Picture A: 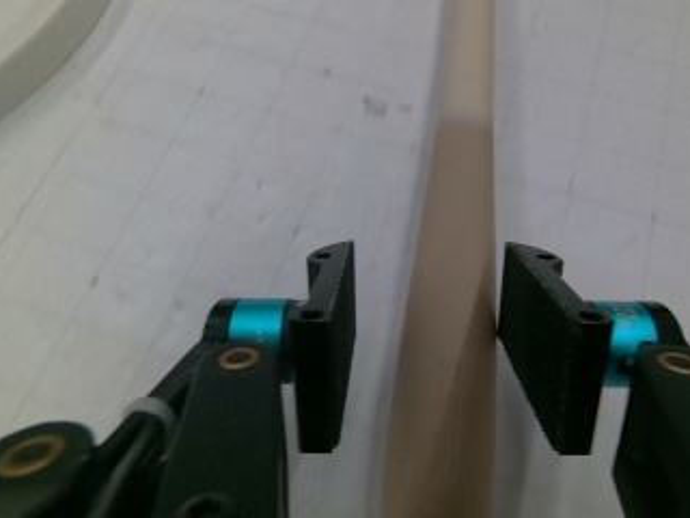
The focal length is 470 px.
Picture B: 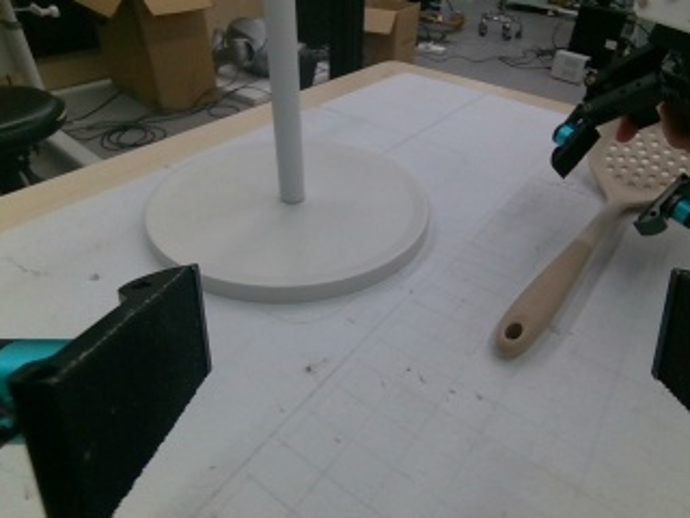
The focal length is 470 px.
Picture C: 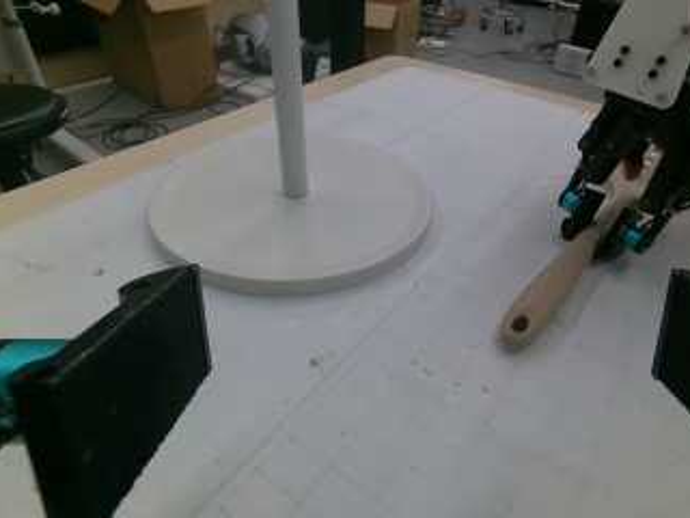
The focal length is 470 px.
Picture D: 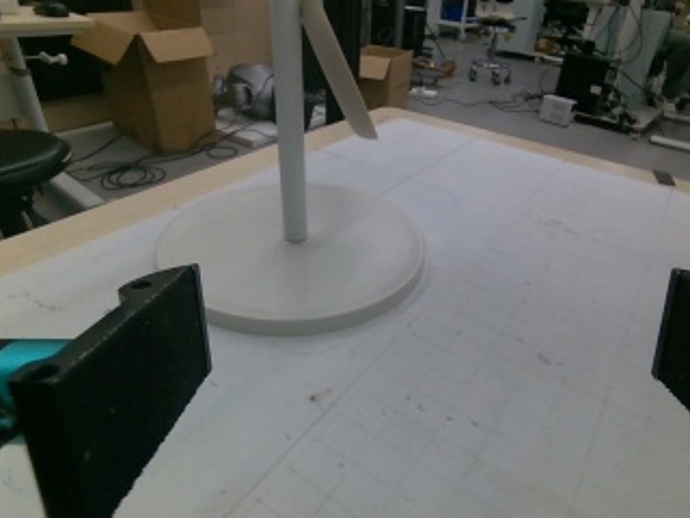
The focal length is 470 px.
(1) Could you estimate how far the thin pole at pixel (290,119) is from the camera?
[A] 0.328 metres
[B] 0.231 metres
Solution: [A] 0.328 metres
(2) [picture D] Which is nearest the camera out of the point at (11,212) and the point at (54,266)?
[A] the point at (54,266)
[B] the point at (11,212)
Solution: [A] the point at (54,266)
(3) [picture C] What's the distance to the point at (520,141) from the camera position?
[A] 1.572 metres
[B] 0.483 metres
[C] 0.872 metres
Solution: [B] 0.483 metres
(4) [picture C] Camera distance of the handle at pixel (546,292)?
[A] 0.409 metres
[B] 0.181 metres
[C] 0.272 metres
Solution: [C] 0.272 metres
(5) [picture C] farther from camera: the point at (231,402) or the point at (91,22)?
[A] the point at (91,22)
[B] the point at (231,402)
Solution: [A] the point at (91,22)
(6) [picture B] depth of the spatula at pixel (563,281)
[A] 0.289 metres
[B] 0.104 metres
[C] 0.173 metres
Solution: [A] 0.289 metres
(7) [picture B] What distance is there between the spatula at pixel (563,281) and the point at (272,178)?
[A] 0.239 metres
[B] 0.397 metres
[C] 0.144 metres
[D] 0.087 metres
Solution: [A] 0.239 metres
